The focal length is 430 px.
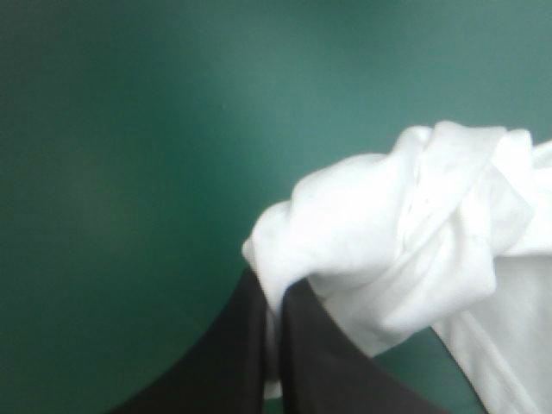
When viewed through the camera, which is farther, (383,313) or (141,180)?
(141,180)

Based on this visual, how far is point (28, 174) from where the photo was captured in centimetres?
26.9

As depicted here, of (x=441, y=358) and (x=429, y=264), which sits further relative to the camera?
(x=441, y=358)

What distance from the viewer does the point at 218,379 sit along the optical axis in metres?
0.07

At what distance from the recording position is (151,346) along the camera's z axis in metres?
0.23

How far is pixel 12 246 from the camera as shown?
0.853 feet

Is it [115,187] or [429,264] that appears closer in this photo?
[429,264]

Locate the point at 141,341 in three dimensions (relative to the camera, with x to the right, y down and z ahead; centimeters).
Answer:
(-7.1, 8.4, 23.2)

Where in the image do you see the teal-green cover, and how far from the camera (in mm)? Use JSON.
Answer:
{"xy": [129, 129], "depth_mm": 264}

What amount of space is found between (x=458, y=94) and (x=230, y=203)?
137 mm

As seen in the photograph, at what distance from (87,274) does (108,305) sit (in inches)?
0.89

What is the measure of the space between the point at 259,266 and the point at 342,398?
45 mm

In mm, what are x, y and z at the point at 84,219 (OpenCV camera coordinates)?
(-112, 20, 255)

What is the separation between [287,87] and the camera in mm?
250

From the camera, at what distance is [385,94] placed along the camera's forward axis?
0.778 feet

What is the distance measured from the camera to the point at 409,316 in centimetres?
12.0

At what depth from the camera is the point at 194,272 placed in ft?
0.77

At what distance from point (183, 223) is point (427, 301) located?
0.512 feet
